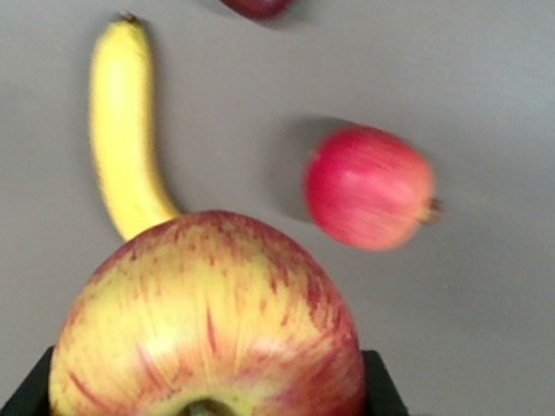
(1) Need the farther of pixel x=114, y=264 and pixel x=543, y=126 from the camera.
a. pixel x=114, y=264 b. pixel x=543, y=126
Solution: b
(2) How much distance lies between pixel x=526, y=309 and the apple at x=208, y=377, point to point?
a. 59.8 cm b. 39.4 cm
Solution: b
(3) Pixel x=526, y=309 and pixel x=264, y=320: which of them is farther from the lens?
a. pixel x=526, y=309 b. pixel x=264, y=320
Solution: a
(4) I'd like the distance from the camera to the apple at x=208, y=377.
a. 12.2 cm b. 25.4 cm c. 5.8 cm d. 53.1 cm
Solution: a
